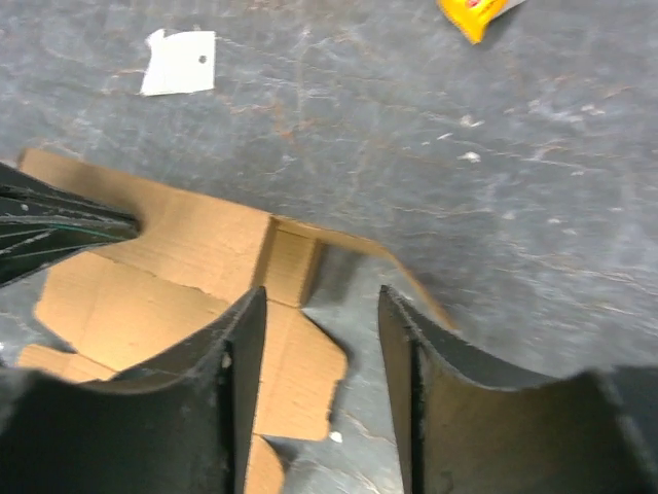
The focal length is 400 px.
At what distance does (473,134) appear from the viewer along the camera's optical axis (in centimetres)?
26.5

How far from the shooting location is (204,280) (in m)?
0.207

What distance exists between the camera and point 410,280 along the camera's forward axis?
0.858 ft

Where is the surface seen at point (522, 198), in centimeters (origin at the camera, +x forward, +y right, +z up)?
(25.2, 12.3, 3.1)

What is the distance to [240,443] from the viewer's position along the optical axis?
102 millimetres

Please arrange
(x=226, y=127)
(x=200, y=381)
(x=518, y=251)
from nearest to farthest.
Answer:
(x=200, y=381) < (x=518, y=251) < (x=226, y=127)

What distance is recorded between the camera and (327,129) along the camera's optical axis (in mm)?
293

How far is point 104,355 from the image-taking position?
31.4cm

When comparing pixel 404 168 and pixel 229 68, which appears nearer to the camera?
pixel 404 168

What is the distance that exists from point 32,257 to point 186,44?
0.225 metres

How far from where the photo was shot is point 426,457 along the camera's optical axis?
0.082 metres

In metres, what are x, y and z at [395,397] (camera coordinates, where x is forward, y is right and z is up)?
(0.116, 0.020, -0.043)

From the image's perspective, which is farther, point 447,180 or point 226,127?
point 226,127

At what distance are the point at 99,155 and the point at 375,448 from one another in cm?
32.2

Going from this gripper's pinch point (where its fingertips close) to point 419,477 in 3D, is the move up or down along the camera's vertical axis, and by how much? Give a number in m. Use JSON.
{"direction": "down", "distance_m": 0.032}

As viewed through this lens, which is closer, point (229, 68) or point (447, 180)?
point (447, 180)

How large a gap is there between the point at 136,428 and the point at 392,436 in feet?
0.766

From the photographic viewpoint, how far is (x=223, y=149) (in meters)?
0.314

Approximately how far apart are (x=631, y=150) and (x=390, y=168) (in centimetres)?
14.5

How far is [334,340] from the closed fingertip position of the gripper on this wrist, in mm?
129

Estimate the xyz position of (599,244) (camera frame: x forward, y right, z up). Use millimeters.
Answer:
(237, 162, 2)

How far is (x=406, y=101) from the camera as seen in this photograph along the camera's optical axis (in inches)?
11.05

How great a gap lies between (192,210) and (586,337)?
0.234 m

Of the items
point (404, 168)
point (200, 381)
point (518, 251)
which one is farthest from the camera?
point (404, 168)

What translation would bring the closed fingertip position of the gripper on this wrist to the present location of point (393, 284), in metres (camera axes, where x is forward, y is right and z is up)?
(0.116, 0.046, -0.006)

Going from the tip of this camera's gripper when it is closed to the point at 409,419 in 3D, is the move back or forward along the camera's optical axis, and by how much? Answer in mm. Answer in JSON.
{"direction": "back", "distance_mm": 52}

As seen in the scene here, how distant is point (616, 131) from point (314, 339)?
0.229 m
